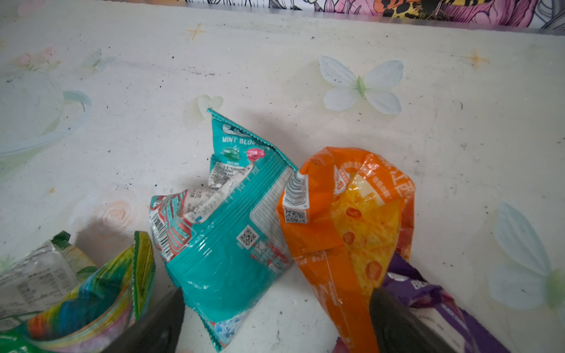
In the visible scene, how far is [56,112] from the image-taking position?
0.857 ft

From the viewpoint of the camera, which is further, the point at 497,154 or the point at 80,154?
the point at 80,154

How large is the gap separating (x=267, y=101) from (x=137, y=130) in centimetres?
16.1

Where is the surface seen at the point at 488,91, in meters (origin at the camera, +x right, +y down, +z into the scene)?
(0.242, -0.103, 0.226)

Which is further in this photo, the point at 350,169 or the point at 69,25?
the point at 69,25

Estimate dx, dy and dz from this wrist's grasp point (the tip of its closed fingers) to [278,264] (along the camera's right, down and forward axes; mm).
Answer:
(2, 5, 58)

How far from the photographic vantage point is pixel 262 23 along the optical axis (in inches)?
11.52

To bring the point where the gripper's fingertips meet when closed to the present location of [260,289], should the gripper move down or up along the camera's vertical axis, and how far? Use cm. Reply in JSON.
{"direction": "down", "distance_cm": 2.2}

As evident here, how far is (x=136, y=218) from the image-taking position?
0.666 feet

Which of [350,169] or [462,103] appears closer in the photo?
[350,169]

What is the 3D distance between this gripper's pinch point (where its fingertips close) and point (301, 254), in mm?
38

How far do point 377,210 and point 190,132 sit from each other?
0.21 m

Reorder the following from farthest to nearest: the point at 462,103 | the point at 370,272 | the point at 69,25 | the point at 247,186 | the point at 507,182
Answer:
the point at 69,25 → the point at 462,103 → the point at 507,182 → the point at 247,186 → the point at 370,272

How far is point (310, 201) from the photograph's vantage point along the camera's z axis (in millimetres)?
123

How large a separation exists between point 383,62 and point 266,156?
0.22 metres

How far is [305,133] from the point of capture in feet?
0.73

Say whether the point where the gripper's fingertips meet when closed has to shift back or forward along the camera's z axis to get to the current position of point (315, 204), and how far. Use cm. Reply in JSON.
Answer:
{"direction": "forward", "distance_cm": 3.2}

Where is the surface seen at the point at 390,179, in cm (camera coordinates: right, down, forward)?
(7.3, -0.5, 12.7)

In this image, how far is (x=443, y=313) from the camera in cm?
11.1

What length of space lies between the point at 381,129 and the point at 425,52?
131mm

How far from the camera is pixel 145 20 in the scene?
0.31m

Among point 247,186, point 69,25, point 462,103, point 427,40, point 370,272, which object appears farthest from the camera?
point 69,25

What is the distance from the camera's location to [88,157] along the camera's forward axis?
23.3 centimetres

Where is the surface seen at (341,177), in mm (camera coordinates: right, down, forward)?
(38, -5, 117)

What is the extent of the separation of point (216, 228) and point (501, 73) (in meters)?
0.36

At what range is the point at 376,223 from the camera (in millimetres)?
120

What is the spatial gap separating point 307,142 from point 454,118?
16.3cm
